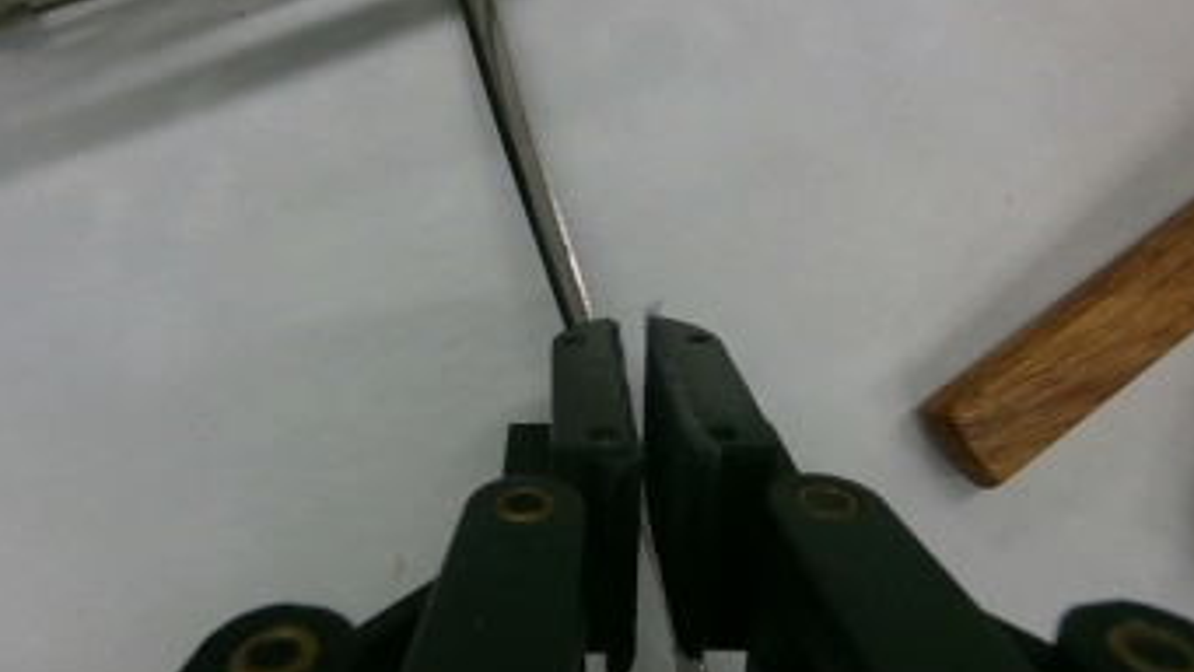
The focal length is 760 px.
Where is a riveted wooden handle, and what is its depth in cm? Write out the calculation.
Location: (1017, 400)
Endpoints: (1110, 267), (1171, 348)
Span in the image = √((1171 - 1110)² + (348 - 267)²) = 101 px
Real span ≈ 1.5 cm
Distance = focal length · real span / span in the image = 760 · 1.5 / 101 = 11.3 cm
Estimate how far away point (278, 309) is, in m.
0.121
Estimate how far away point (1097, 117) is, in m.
0.133
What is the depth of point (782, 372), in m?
0.124
